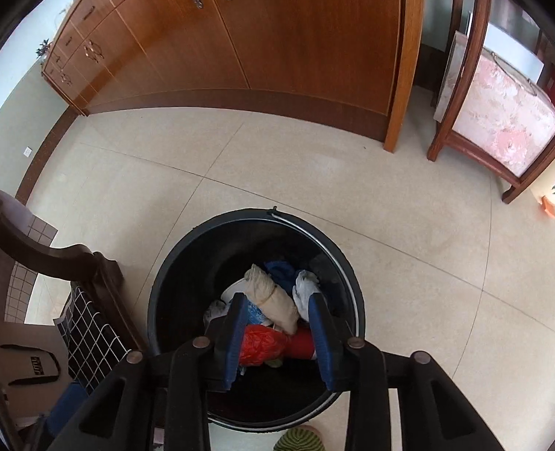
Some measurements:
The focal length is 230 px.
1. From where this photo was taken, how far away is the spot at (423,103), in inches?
22.5 inches
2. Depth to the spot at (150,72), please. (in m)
0.610 meters
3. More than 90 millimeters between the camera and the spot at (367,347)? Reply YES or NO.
NO
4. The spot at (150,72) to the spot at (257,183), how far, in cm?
65.2 centimeters
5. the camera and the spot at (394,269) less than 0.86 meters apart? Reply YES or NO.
YES
